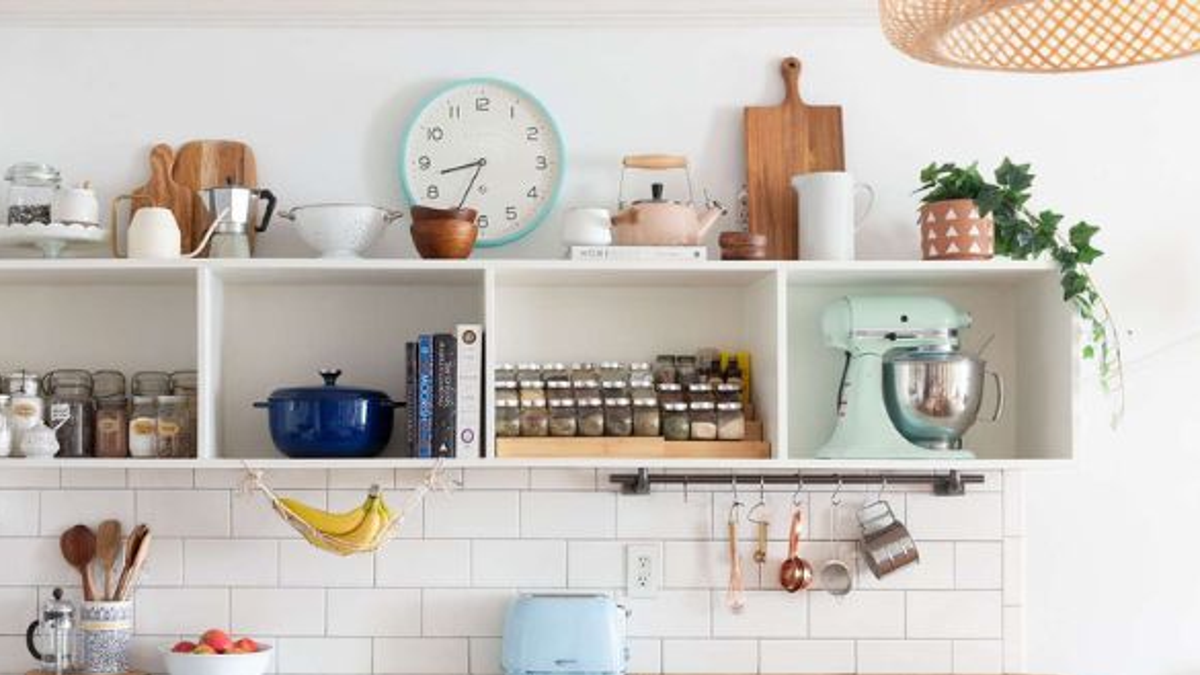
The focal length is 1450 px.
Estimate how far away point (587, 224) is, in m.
3.03
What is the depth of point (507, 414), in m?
3.04
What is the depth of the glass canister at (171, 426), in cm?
307.4
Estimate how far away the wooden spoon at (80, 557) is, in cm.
319.5
